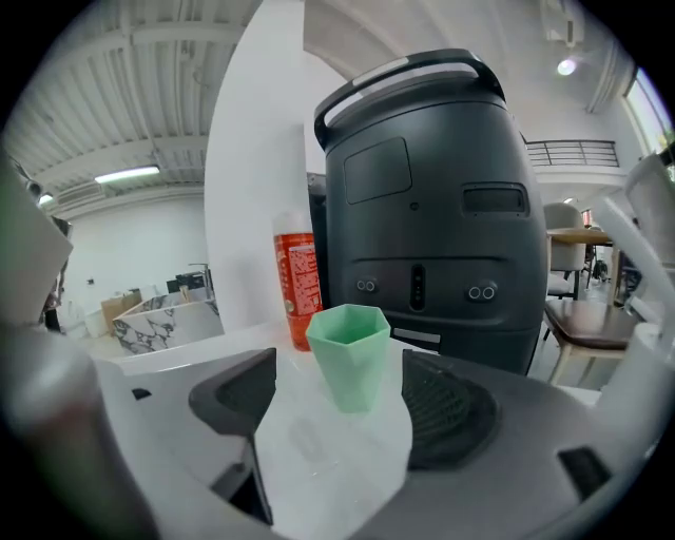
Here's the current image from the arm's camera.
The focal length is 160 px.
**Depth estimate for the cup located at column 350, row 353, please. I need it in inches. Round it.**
4 inches

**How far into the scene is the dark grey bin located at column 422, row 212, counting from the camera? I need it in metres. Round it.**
0.26 metres

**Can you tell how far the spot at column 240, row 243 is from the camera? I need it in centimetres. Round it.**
29 centimetres

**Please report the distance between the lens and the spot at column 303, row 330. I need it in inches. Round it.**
9 inches

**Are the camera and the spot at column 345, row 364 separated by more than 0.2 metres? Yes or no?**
no

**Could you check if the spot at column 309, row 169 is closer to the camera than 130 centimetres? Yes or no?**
yes

